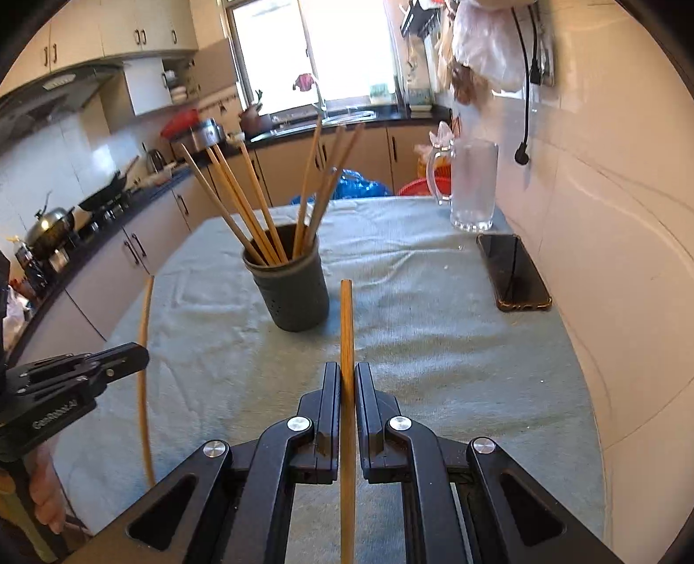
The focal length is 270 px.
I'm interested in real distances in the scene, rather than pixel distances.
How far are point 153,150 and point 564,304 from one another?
222.0 cm

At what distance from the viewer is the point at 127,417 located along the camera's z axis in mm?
225

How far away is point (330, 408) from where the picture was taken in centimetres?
8.3

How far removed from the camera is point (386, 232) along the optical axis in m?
0.446

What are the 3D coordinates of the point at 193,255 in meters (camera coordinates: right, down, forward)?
(-0.324, -0.061, 0.506)

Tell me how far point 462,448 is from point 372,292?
281 mm

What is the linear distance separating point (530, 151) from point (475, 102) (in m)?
0.432

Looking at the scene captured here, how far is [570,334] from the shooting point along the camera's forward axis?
376 mm

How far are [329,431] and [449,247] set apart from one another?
37.2 centimetres

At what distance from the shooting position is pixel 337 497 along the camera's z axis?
6.43 inches

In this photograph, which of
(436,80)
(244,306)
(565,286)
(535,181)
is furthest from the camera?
(436,80)

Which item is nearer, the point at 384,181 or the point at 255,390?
the point at 255,390

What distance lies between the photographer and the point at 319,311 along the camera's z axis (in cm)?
30.6

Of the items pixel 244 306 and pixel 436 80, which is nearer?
pixel 244 306

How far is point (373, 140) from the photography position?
1.262 m

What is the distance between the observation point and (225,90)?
1515 millimetres

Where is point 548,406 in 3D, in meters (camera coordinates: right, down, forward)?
(0.193, 0.114, 0.184)

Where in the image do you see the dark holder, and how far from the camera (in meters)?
(287, 282), 0.258 meters
